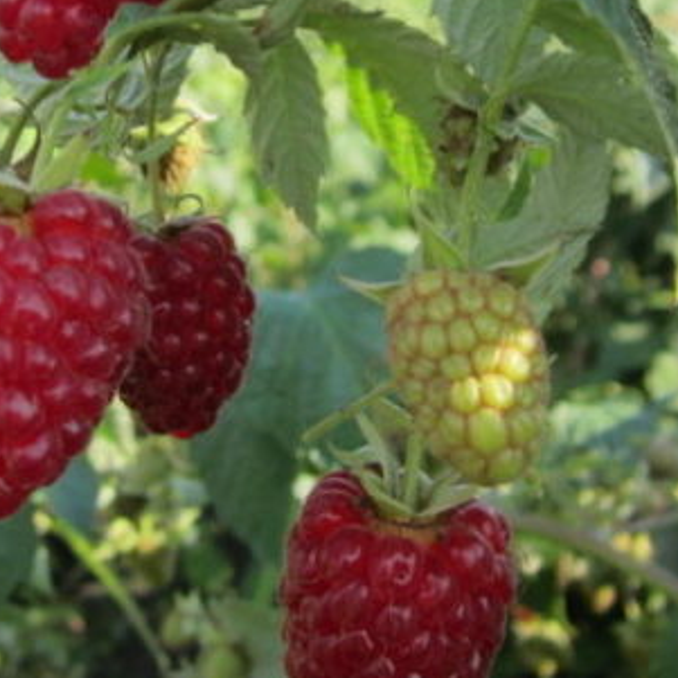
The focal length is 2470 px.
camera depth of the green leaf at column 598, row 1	0.22 metres.
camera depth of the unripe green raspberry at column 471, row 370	0.23 metres.
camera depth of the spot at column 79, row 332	0.24 metres.
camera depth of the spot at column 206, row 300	0.28 metres.
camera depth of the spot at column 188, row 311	0.28 metres.
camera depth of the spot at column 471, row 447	0.23 metres.
